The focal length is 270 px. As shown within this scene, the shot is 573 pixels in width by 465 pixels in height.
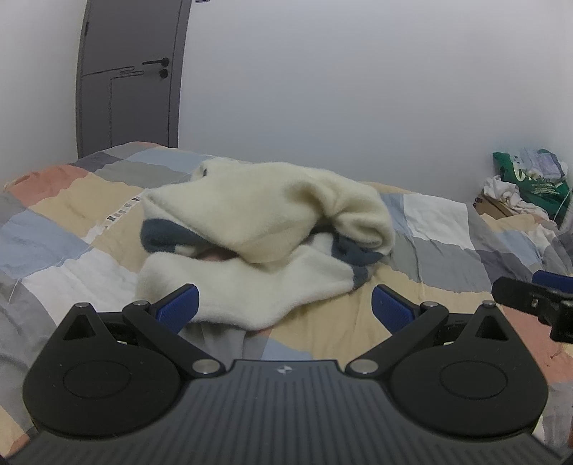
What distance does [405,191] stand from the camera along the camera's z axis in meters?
0.711

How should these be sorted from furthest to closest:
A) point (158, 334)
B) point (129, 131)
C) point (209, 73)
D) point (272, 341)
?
1. point (129, 131)
2. point (209, 73)
3. point (272, 341)
4. point (158, 334)

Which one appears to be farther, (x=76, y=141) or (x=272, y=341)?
(x=76, y=141)

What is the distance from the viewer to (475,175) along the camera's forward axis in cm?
109.8

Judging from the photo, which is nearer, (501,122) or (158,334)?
(158,334)

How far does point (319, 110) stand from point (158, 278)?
1.119 meters

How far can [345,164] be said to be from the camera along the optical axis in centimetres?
126.9

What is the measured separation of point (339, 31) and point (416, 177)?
805 millimetres

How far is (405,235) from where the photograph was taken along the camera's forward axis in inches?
22.03

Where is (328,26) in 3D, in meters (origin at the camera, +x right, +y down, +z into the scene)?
(0.186, -0.894, 1.001)

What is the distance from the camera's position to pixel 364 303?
34.8 cm

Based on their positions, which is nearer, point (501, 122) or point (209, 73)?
point (501, 122)

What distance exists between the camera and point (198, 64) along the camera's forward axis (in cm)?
122.5

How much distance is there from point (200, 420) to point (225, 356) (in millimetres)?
245

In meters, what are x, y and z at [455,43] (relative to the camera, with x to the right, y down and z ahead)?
(0.789, -0.820, 0.857)

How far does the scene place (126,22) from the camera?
3.744 ft

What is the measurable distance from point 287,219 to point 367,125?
3.138 ft

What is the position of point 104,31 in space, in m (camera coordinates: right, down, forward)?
(-1.326, -1.332, 1.180)

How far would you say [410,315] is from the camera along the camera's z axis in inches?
3.67

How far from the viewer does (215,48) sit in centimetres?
116.6

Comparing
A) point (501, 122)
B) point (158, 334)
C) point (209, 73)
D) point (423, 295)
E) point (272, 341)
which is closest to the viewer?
point (158, 334)

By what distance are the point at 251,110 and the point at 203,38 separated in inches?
20.57

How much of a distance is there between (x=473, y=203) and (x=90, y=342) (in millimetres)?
1507
